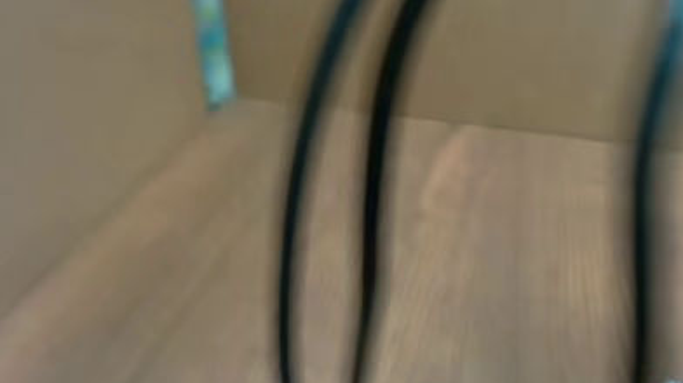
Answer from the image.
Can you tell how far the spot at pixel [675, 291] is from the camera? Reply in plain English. The spot at pixel [675, 291] has a depth from the camera of 57.1 centimeters.
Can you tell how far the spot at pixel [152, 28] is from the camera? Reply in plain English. The spot at pixel [152, 28] has a depth from the camera of 76.5 centimeters.
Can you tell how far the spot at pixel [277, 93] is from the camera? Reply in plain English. The spot at pixel [277, 93] has a depth from the camera of 96.6 centimeters.
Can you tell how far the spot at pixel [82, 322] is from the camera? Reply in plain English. The spot at pixel [82, 322] has a depth from the camera of 57.0 centimeters.
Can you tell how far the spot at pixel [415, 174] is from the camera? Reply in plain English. The spot at pixel [415, 174] has a depth from the camera of 77.6 centimeters.
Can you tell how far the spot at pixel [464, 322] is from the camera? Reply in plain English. The spot at pixel [464, 322] has a depth from the camera of 54.8 centimeters.
